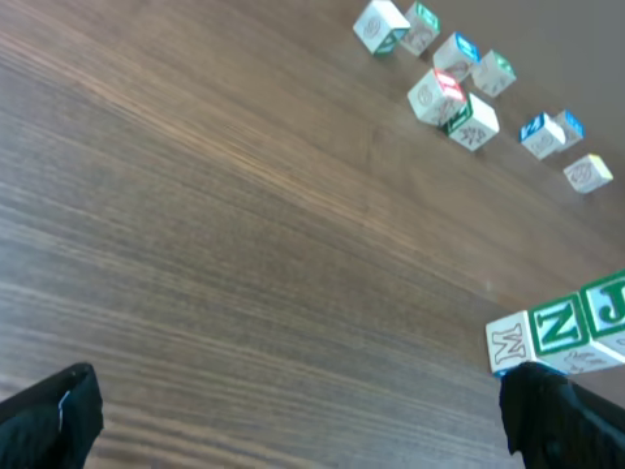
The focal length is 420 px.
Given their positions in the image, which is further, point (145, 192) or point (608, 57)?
point (608, 57)

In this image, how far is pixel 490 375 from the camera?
0.244m

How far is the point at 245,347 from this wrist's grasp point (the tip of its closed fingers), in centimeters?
8.4

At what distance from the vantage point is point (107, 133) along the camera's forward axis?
0.187 metres

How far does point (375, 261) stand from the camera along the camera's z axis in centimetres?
24.0

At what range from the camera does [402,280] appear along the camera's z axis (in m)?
0.244

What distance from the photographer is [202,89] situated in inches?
9.18

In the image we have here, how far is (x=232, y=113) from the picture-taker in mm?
236

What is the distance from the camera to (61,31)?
7.92 inches

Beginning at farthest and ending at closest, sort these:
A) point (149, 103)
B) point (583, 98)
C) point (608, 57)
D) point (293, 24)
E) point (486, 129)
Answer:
point (583, 98), point (608, 57), point (486, 129), point (293, 24), point (149, 103)

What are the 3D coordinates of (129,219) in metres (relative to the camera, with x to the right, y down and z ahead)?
(-0.075, -0.006, 0.173)

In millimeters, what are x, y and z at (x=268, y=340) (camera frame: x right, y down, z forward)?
(-19, 45, 181)

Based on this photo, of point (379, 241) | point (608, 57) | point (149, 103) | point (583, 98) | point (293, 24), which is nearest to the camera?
point (149, 103)

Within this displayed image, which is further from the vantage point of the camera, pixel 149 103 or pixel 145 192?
pixel 149 103

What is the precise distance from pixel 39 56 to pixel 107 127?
4.4 centimetres

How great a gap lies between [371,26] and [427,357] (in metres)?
0.273

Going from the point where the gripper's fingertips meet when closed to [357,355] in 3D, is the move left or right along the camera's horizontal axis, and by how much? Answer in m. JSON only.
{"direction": "right", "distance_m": 0.023}

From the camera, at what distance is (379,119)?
0.317 metres

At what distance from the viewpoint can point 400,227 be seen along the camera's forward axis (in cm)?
26.7

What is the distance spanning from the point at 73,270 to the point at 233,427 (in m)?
0.082

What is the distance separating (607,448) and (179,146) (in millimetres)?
194

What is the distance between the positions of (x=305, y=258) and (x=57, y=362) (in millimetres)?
114

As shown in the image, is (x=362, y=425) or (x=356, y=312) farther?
(x=356, y=312)

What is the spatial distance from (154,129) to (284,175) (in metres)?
0.071

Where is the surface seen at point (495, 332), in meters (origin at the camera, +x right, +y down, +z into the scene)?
(0.110, 0.059, 0.255)

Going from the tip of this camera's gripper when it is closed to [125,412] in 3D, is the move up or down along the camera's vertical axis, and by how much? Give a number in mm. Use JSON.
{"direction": "down", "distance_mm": 25}

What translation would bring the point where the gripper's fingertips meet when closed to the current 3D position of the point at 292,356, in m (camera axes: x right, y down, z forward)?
(-0.007, 0.019, 0.088)
